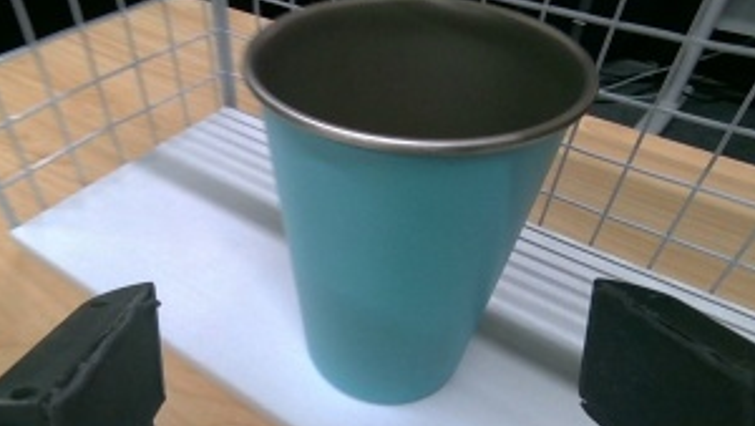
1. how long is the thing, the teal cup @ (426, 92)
10.7 centimeters
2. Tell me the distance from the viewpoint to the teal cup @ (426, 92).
17.6 centimeters
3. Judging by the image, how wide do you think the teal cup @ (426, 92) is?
7.5 centimeters
